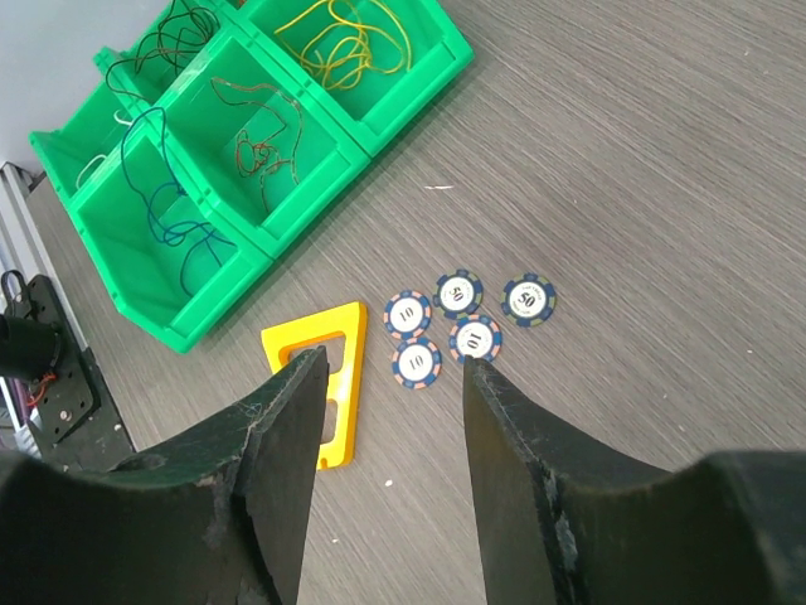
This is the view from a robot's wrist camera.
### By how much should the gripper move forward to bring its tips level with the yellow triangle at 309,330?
19.1 centimeters

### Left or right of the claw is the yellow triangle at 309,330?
Left

